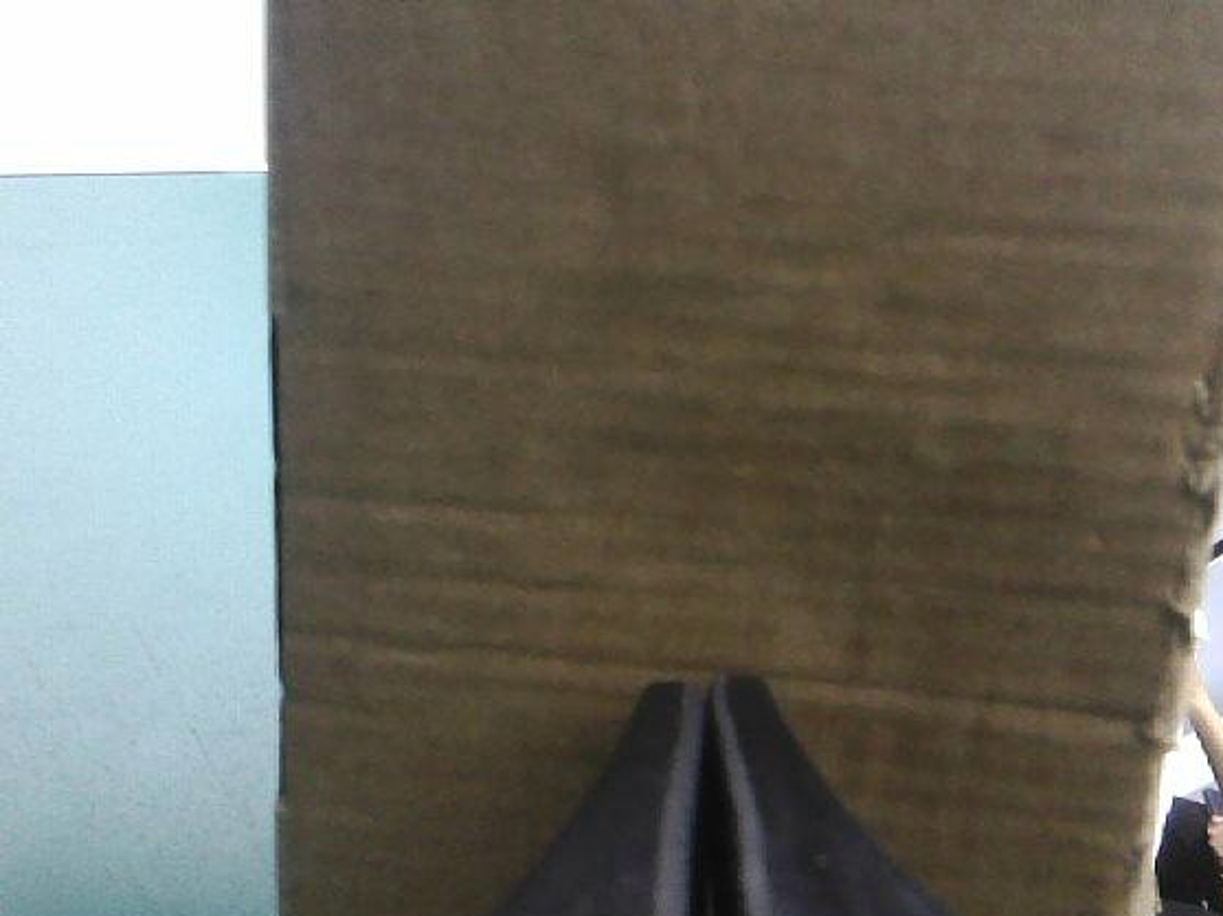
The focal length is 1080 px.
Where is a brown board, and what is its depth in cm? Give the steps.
Location: (787, 341)
Endpoints: (282, 526), (1208, 526)
Apparent span = 1208 - 282 = 926 px
Physical span ≈ 10.0 cm
Depth = focal length × physical span / apparent span = 1080 × 10.0 / 926 = 11.7 cm
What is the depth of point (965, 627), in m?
0.118
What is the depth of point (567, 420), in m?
0.117
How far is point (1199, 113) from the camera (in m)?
0.105
